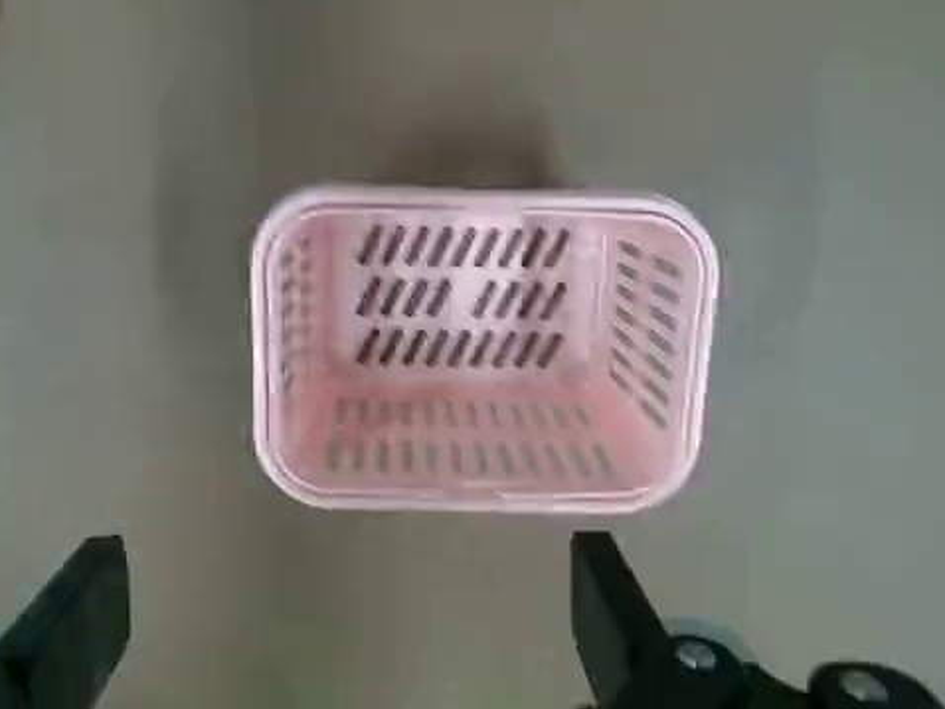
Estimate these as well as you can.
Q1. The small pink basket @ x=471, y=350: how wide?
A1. 0.273 metres.

